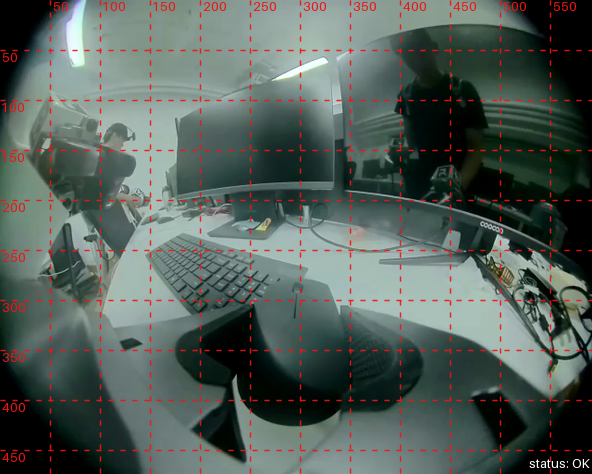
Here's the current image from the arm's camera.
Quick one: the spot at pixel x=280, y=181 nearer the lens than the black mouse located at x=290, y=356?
No
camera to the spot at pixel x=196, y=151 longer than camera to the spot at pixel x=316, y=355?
Yes
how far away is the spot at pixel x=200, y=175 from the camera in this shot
Around 37.3 centimetres
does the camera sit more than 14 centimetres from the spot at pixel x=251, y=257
Yes
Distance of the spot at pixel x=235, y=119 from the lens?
Around 30.7 centimetres
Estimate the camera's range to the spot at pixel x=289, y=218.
Around 51.2 centimetres
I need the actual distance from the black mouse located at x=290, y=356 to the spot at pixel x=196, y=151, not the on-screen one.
Around 55.9 centimetres
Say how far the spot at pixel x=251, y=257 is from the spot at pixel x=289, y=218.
Around 30.8 centimetres
